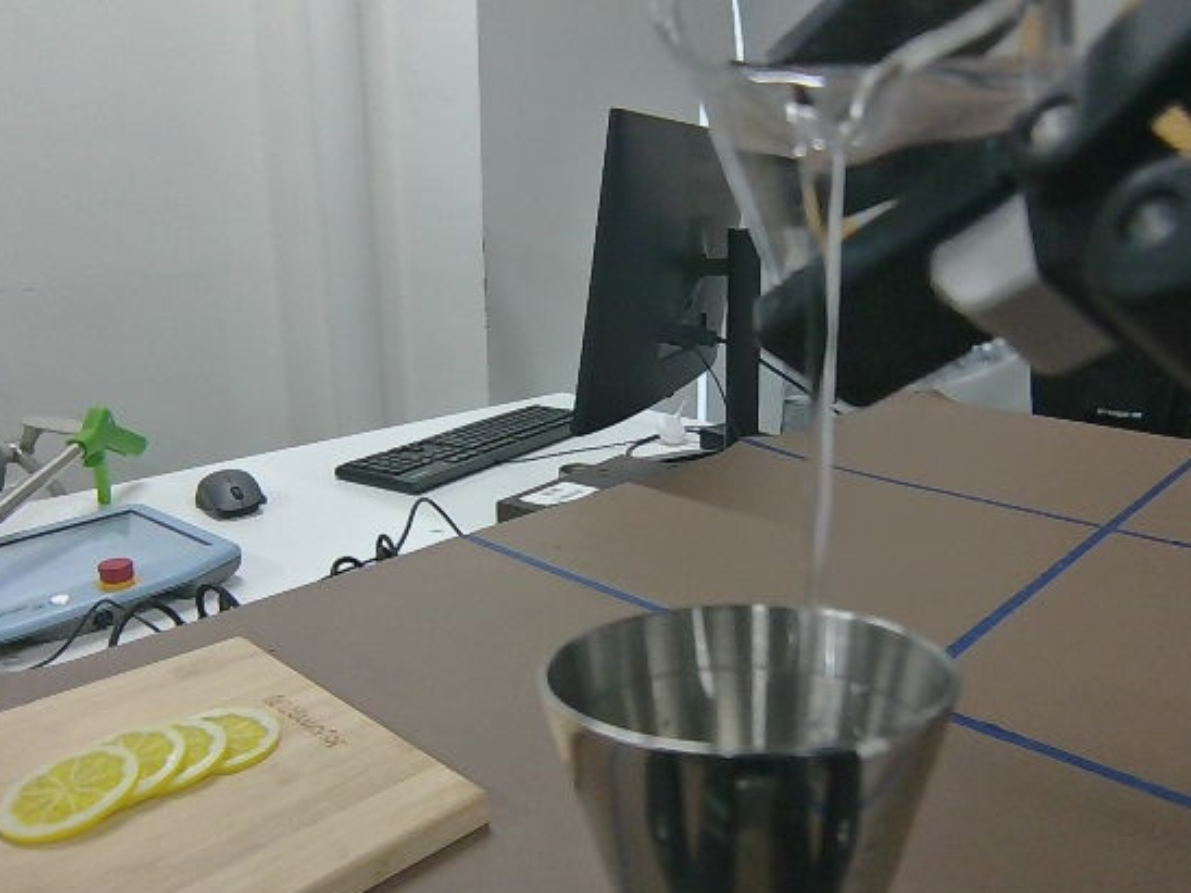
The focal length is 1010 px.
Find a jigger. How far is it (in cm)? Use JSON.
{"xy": [750, 772], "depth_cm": 18.5}
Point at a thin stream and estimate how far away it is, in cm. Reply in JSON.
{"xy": [822, 400], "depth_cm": 18.4}
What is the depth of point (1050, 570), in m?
0.799
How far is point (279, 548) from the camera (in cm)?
108.8
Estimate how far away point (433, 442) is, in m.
1.452
